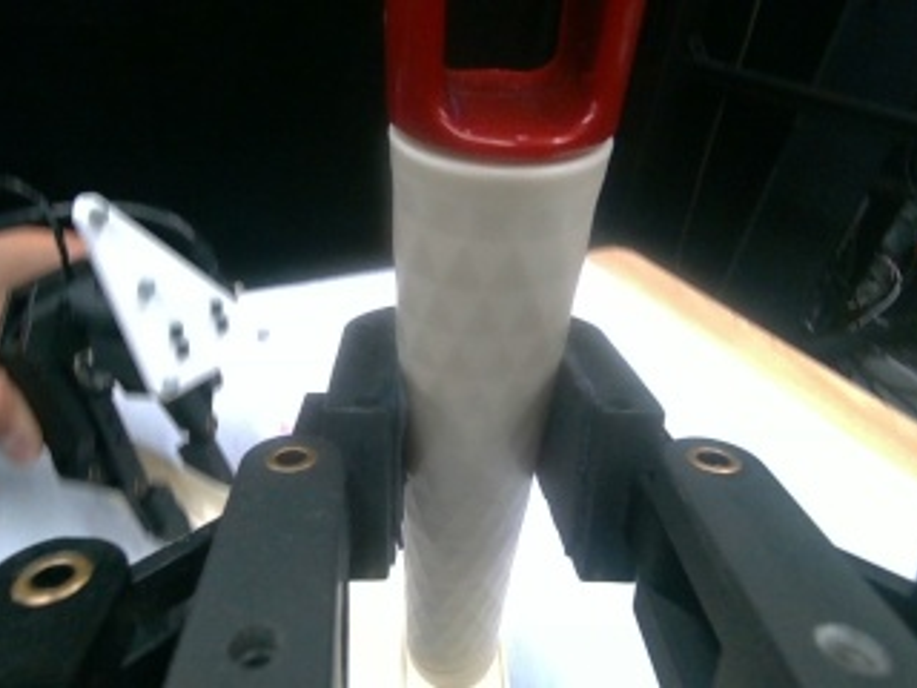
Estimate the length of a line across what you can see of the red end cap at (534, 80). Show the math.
Physical size ~ 2.6 cm
Endpoints: (388, 80), (626, 80)
Size in the image = 626 - 388 = 238 px
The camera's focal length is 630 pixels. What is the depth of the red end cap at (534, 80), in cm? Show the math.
Depth = focal length * physical size / size in the image = 630 * 2.6 / 238 = 6.9 cm
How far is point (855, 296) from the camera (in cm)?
161.3
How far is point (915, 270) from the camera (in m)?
1.632
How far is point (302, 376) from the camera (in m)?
0.421
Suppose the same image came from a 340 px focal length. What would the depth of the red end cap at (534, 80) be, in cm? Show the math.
Depth = focal length * physical size / size in the image = 340 * 2.6 / 238 = 3.7 cm
